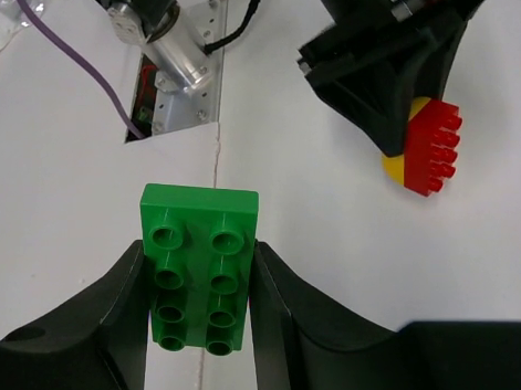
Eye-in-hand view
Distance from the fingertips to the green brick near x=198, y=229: 3 centimetres.
